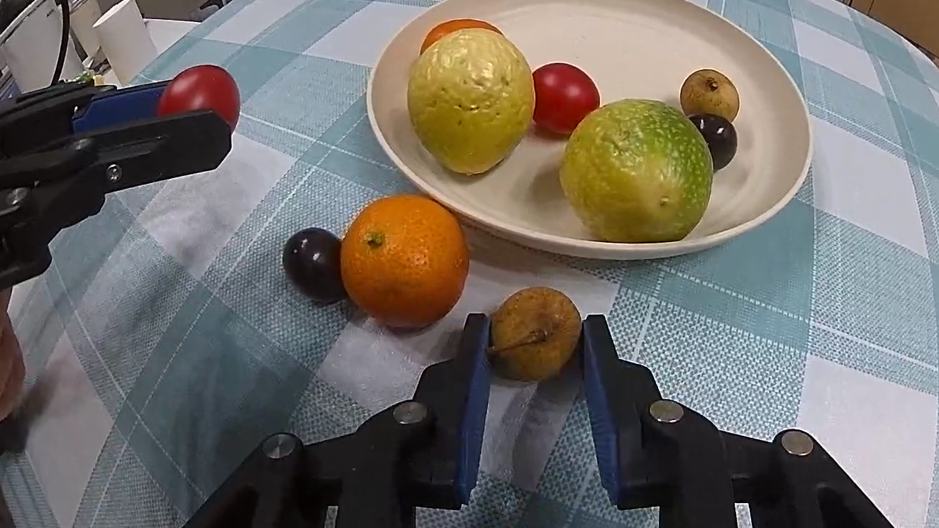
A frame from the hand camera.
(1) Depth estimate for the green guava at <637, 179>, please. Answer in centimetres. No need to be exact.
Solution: The green guava at <637, 179> sits about 12 cm away.
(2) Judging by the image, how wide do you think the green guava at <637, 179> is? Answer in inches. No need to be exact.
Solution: Maybe 2 in.
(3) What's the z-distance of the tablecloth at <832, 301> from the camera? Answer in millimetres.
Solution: Around 148 mm.
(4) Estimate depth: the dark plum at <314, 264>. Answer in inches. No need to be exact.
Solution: Approximately 5 in.
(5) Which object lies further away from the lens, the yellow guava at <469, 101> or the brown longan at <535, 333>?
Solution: The yellow guava is further.
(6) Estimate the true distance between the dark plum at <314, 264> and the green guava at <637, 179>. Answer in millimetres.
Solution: Approximately 105 mm.
